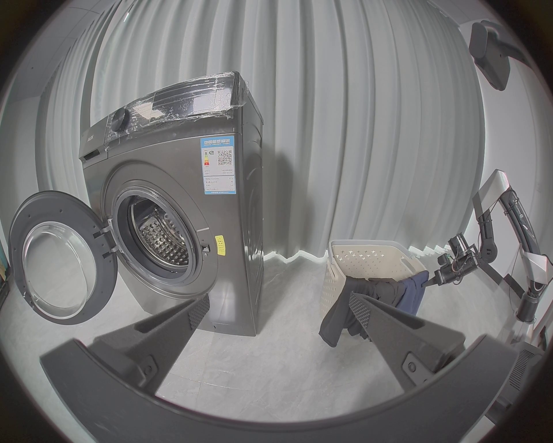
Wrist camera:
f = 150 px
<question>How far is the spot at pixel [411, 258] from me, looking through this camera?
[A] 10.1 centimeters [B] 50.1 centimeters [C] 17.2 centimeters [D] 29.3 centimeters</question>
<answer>B</answer>
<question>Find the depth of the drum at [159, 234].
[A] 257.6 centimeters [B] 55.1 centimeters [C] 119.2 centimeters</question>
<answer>B</answer>
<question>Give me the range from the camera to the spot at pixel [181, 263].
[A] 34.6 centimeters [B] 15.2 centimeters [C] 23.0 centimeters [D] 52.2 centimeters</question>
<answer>D</answer>
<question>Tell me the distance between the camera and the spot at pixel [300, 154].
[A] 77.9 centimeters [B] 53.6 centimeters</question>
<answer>A</answer>
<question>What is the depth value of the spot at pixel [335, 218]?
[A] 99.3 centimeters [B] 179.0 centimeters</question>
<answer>A</answer>
